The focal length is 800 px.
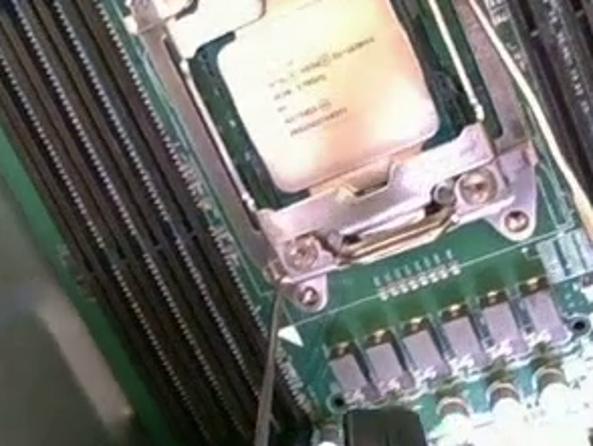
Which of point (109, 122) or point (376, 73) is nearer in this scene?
point (376, 73)

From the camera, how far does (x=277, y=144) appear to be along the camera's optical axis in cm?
18.8

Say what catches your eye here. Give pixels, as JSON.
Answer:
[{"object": "thin wire lever", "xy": [265, 396]}]

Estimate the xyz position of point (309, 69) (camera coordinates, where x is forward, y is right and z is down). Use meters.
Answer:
(0.181, 0.003, -0.035)

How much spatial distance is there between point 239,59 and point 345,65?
25 millimetres

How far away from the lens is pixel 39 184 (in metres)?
0.209

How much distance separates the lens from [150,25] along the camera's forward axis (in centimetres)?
18.9

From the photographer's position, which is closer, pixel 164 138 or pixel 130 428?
pixel 164 138

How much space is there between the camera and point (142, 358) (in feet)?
0.724

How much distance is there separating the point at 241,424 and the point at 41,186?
0.084m

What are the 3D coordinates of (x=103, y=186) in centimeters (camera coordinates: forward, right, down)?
(20.7, -5.0, -0.9)

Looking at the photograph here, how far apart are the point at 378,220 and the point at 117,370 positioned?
0.293 ft

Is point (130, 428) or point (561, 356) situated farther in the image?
point (130, 428)

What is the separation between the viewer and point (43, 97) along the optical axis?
0.199 metres

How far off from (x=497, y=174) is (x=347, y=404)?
0.077m

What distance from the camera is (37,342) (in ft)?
0.693

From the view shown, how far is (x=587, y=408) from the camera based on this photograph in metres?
0.205

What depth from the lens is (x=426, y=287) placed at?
0.202m
